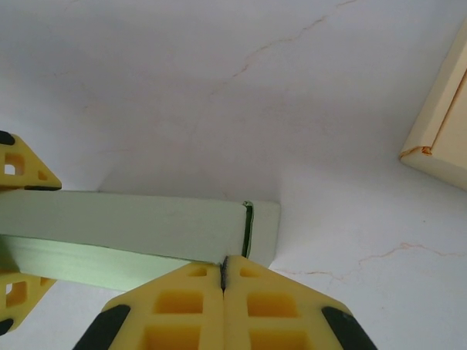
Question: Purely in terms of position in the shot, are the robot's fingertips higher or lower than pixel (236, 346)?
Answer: The robot's fingertips are higher in the shot.

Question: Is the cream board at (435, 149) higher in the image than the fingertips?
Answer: Yes.

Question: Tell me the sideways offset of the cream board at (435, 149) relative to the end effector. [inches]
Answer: My estimate is 4.3 inches right.

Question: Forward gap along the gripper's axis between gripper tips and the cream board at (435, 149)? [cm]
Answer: That'd be 7.5 centimetres.

